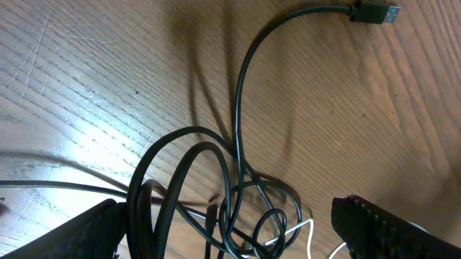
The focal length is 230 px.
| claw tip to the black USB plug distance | 7.3 inches. |
